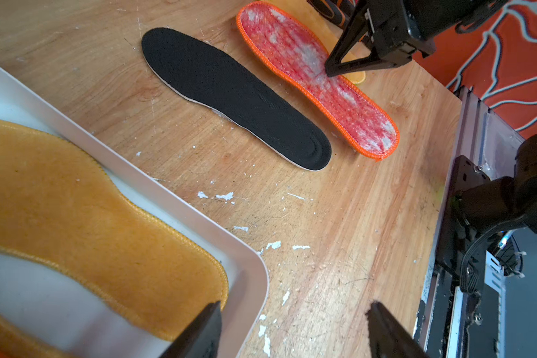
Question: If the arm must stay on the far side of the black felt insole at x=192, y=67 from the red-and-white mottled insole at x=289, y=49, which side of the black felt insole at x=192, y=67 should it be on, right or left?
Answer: left

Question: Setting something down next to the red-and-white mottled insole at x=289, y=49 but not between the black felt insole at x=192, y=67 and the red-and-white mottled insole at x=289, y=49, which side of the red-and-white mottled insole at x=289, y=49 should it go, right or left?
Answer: right

